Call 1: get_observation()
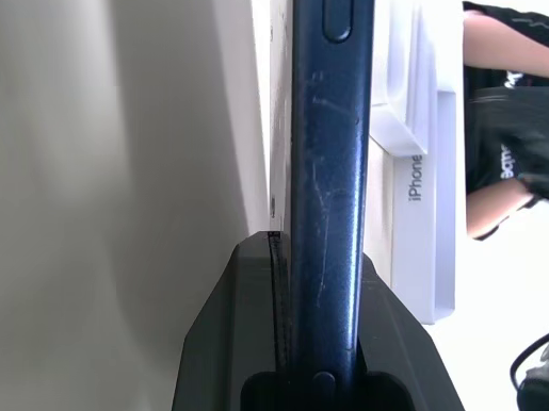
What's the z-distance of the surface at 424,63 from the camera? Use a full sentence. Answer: The range from the camera to the surface at 424,63 is 25.3 centimetres.
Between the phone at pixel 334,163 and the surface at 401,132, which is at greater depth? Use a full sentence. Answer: When the phone at pixel 334,163 and the surface at 401,132 are compared by camera distance, the farther is the surface at 401,132.
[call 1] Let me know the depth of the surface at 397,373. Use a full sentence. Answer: In camera coordinates, the surface at 397,373 has a depth of 6.1 centimetres.
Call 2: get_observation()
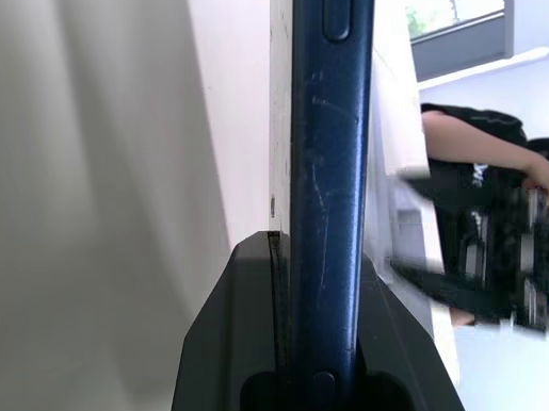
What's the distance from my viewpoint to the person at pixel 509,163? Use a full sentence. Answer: The distance between the lens and the person at pixel 509,163 is 95.3 centimetres.
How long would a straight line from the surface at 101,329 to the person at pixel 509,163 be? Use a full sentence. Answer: The surface at 101,329 and the person at pixel 509,163 sit about 103.2 centimetres from each other.
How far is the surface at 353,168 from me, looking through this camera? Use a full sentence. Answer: Seen from the camera, the surface at 353,168 lies at a depth of 5.7 centimetres.
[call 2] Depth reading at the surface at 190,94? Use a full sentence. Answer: The distance from the camera to the surface at 190,94 comes out to 13.6 centimetres.
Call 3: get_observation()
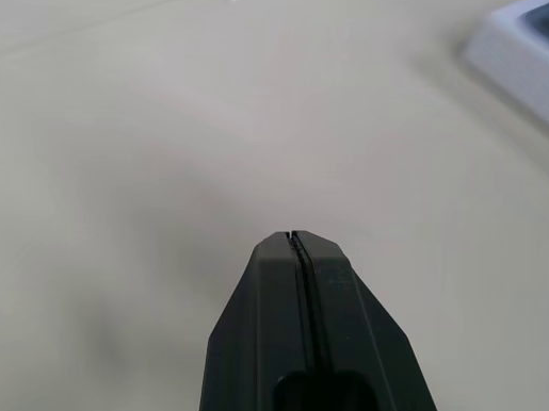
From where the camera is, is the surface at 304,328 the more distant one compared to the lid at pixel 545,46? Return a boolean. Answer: False
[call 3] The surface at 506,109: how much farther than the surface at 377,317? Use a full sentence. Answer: The distance from the camera to the surface at 506,109 exceeds that to the surface at 377,317 by 13.6 centimetres.
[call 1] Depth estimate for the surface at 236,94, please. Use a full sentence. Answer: The scene depth at the surface at 236,94 is 11.6 centimetres.
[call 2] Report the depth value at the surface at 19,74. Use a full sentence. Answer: The distance from the camera to the surface at 19,74 is 8.3 centimetres.
